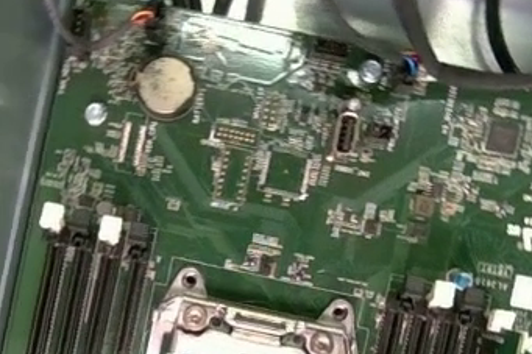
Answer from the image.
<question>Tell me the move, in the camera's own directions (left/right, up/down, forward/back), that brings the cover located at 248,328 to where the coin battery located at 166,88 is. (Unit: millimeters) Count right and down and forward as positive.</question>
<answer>-29, -85, -1</answer>
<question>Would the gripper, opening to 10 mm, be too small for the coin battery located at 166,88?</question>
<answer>Yes</answer>
